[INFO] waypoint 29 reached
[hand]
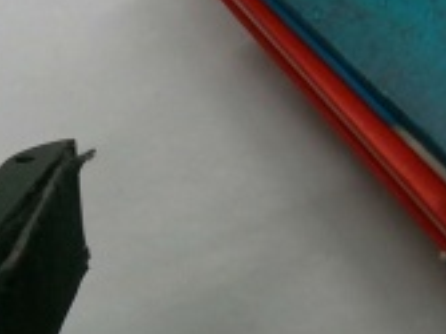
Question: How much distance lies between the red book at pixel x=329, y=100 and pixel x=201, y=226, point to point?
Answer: 4.5 cm

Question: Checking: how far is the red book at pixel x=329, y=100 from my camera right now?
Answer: 12.4 cm

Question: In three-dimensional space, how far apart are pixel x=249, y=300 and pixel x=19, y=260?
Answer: 7.6 cm

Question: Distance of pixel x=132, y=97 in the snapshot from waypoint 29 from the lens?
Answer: 15.9 cm

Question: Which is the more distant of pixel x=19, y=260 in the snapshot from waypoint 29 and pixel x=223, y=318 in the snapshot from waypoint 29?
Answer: pixel x=223, y=318 in the snapshot from waypoint 29

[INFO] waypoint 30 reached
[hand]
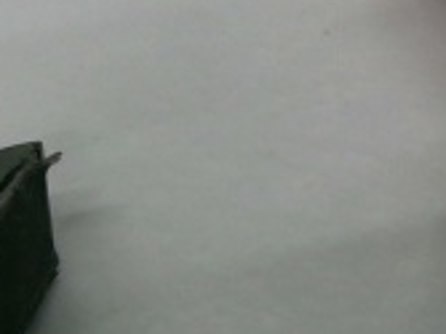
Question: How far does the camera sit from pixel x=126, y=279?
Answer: 10.7 cm

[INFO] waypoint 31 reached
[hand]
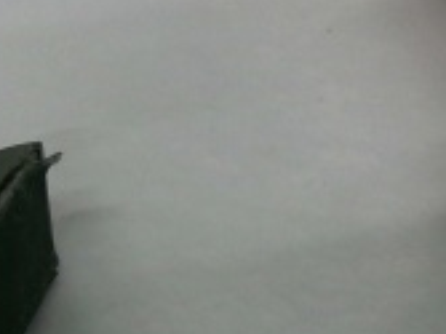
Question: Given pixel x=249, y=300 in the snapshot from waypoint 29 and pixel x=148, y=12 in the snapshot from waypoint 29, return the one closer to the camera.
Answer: pixel x=249, y=300 in the snapshot from waypoint 29

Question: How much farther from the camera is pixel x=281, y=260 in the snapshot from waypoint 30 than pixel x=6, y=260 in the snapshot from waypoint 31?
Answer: 3.5 cm

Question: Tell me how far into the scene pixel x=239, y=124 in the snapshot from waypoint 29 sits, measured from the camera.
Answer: 15.4 cm

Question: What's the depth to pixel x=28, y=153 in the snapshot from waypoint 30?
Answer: 8.6 cm

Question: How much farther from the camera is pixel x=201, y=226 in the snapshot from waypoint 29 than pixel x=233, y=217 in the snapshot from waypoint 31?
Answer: 3.5 cm

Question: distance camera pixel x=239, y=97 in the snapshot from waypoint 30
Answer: 12.1 cm

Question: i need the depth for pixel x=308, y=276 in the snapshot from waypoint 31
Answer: 10.6 cm

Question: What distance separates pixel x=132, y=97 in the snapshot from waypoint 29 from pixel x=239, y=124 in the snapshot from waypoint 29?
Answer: 3.1 cm

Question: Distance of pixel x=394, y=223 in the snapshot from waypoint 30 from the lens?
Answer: 11.2 cm

